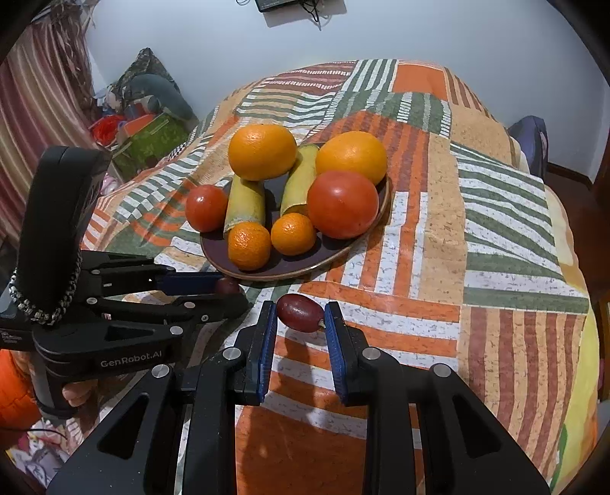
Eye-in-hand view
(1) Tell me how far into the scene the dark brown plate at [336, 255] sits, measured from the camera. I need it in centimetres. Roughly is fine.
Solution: ~16 cm.
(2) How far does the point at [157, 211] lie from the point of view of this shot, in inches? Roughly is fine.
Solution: ~12 in.
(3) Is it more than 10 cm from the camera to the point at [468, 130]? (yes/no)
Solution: Yes.
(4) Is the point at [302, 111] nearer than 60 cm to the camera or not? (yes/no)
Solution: Yes.
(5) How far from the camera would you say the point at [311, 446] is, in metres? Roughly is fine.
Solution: ~0.10 m.
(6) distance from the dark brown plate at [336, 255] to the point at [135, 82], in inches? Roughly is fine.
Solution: ~69 in.
